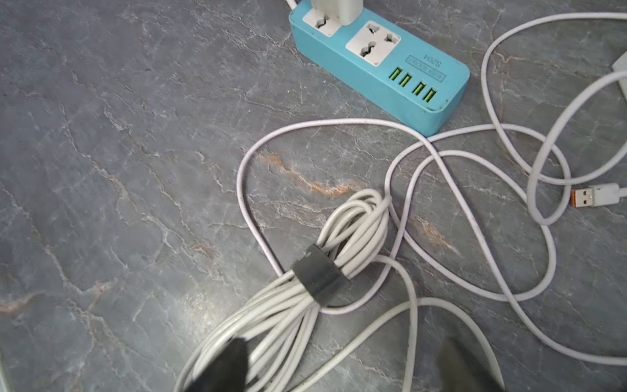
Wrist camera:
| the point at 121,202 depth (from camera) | 25.8 cm. |
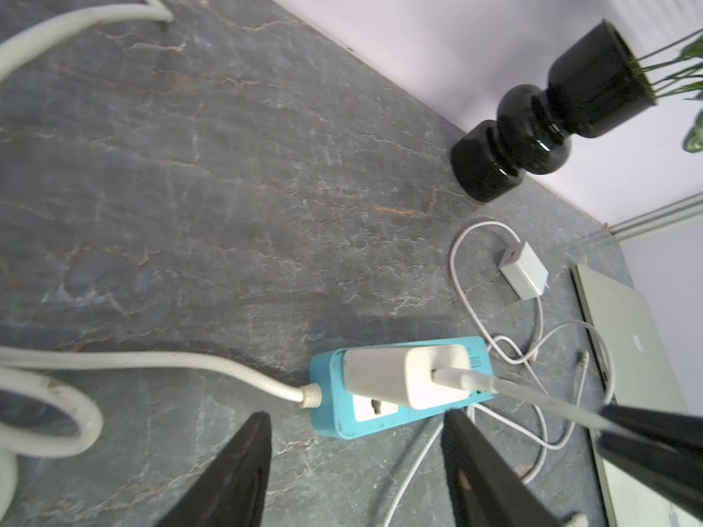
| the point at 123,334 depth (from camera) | 16.1 cm. |
